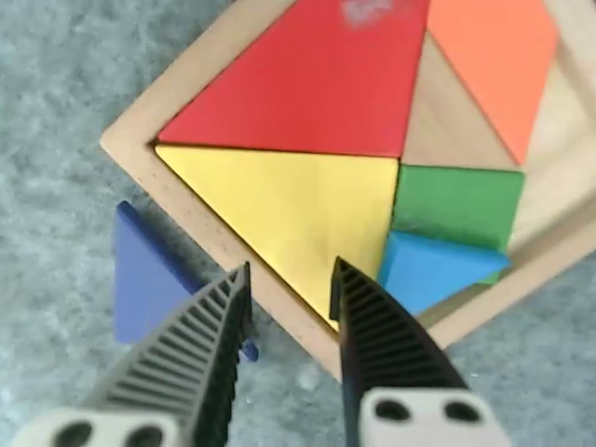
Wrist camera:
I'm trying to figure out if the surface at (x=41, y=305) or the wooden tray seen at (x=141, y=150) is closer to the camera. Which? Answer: The wooden tray seen at (x=141, y=150)
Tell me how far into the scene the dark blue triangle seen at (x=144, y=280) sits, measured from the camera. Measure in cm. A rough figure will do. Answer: 13cm
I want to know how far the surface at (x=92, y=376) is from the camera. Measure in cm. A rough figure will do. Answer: 15cm
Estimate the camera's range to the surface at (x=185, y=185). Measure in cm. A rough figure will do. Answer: 12cm
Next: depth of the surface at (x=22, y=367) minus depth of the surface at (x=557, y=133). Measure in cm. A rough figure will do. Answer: 3cm
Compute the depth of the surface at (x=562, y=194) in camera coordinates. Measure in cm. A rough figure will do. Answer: 13cm
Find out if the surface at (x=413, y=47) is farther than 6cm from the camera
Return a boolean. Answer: True
